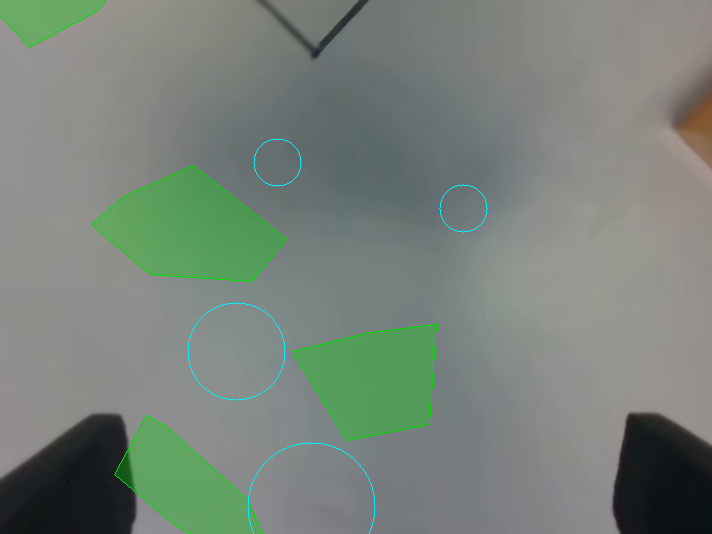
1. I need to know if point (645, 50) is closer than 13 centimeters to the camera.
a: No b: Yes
a
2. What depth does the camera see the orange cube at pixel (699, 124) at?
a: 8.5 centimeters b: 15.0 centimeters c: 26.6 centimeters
c
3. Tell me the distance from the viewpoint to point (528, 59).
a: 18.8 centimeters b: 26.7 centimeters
b
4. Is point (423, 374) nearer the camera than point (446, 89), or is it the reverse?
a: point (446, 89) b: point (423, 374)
a
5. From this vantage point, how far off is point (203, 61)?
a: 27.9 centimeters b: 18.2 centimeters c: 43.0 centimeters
a
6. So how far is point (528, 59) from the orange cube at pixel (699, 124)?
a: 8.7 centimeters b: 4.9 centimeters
a
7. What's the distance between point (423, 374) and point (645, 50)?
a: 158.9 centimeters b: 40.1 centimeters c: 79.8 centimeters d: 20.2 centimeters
d
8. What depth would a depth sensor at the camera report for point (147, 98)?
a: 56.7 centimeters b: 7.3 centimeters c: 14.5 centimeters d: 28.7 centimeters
d
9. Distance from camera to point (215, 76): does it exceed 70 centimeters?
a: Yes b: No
b
